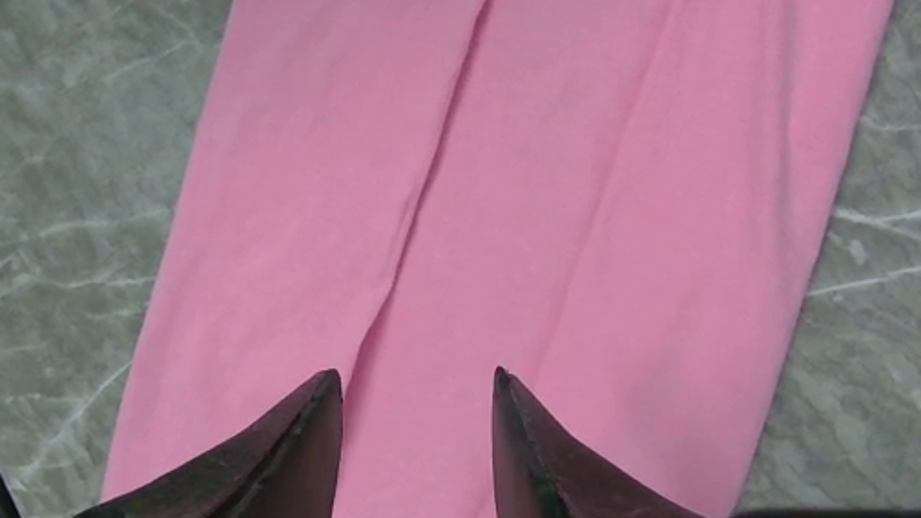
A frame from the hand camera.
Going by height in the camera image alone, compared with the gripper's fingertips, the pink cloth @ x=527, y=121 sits higher.
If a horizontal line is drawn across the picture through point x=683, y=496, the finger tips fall above it.
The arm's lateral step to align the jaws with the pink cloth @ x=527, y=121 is 4.0cm to the right.
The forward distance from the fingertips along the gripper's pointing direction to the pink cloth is 16.2cm.
